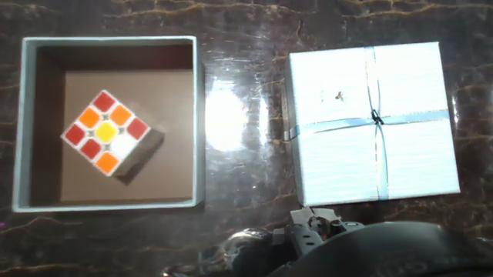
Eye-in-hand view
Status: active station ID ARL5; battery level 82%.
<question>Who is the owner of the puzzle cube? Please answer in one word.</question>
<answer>Unknown</answer>
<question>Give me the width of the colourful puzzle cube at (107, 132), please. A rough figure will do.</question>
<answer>7 cm.</answer>
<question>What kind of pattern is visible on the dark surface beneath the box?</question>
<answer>Marble-like brown veins</answer>
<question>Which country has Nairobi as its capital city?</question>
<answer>Kenya</answer>
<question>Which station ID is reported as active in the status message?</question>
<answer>The active station ID is ARL5.</answer>
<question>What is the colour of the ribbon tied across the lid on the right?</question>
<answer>Light blue</answer>
